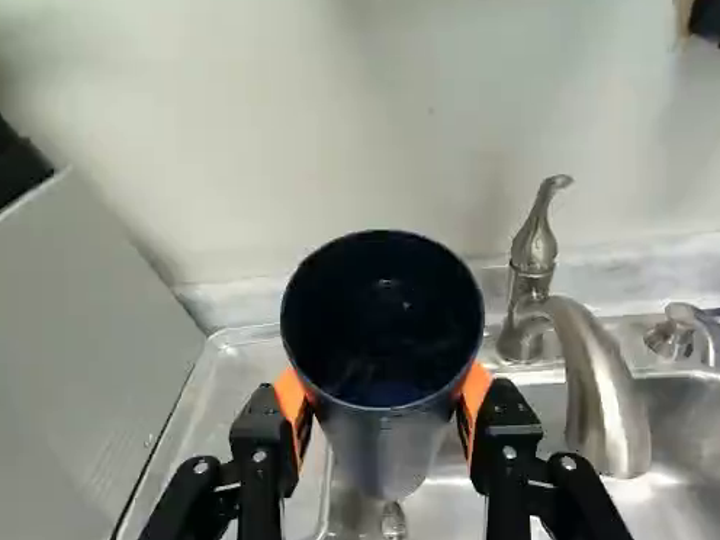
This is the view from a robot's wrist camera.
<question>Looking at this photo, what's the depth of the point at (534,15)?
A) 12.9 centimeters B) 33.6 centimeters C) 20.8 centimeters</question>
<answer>B) 33.6 centimeters</answer>
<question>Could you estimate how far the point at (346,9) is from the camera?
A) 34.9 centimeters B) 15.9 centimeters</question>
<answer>A) 34.9 centimeters</answer>
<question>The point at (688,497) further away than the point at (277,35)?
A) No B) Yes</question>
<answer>B) Yes</answer>
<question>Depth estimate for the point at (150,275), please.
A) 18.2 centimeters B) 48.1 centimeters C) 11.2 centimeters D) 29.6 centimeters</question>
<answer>B) 48.1 centimeters</answer>
